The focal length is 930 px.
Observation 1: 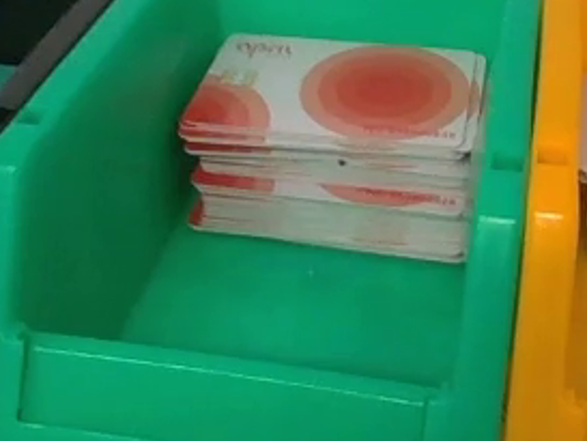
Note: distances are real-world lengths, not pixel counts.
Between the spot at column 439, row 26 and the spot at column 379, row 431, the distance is 15.7 centimeters.
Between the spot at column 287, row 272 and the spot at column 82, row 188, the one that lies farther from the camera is the spot at column 287, row 272.
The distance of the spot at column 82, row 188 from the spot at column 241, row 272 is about 6.8 centimeters.
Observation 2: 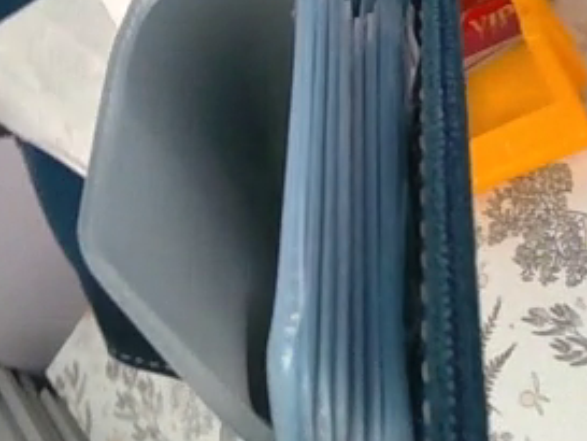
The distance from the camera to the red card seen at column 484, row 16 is 55.5 centimeters.
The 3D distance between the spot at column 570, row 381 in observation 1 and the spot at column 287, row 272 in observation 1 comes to 9.1 centimeters.
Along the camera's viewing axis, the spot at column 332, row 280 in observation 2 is 6.9 centimeters out.
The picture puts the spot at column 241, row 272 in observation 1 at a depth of 28.9 centimeters.
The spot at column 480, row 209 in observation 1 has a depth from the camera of 18.8 centimeters.
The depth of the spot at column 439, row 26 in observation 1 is 30.5 centimeters.
